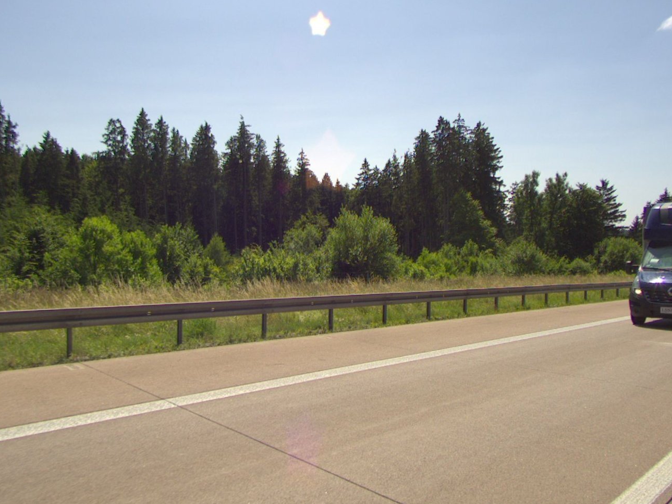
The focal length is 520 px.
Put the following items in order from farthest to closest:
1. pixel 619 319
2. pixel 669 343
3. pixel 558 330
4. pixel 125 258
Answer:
pixel 125 258 > pixel 619 319 > pixel 558 330 > pixel 669 343

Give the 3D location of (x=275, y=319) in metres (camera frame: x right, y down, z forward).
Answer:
(-1.57, 1.64, 12.99)

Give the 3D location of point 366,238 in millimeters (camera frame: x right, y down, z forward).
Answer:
(2121, -941, 37715)

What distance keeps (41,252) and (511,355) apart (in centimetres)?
2903

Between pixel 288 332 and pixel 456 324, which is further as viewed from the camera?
pixel 456 324

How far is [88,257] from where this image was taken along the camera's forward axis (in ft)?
90.5

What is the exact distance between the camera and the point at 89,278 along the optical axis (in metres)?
26.5

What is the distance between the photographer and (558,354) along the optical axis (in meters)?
8.93

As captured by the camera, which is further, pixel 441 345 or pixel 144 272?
pixel 144 272

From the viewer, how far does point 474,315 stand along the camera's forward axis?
15.7 m

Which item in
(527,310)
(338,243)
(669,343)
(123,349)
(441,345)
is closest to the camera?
(123,349)

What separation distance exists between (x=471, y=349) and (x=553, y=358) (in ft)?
4.18

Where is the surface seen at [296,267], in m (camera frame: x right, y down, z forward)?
(-2.58, 0.99, 33.53)

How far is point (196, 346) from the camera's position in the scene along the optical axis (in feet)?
29.2

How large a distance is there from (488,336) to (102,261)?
23.6 meters

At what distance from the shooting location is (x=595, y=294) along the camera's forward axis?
24717 millimetres

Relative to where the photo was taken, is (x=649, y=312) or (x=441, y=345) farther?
(x=649, y=312)

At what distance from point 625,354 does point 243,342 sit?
21.6ft

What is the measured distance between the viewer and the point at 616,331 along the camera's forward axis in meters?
12.4

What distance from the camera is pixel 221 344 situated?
9.37 metres

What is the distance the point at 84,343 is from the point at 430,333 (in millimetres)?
6973

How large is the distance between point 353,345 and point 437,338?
2.09m

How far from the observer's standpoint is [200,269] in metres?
40.1
